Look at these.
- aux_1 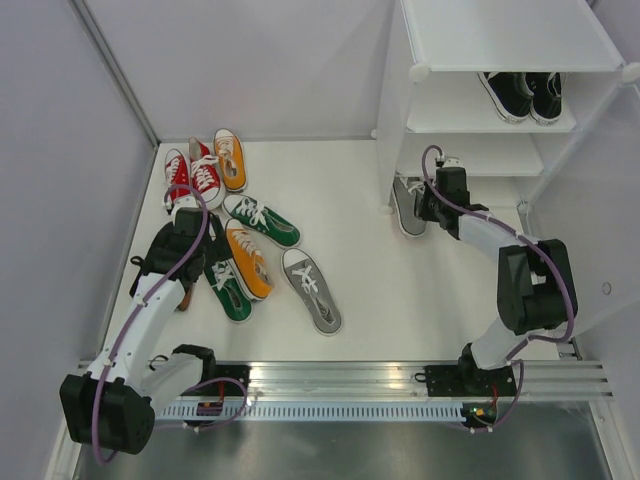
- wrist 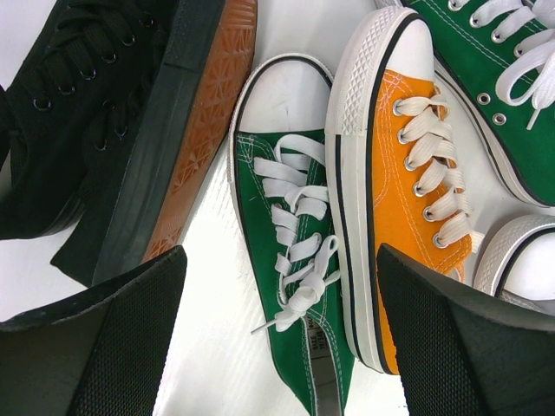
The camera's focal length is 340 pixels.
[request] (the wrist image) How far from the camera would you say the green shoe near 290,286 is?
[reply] 8.3 inches.
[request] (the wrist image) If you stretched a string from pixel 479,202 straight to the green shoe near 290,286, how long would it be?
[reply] 6.9 inches.
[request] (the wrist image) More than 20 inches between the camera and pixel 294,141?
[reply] No.
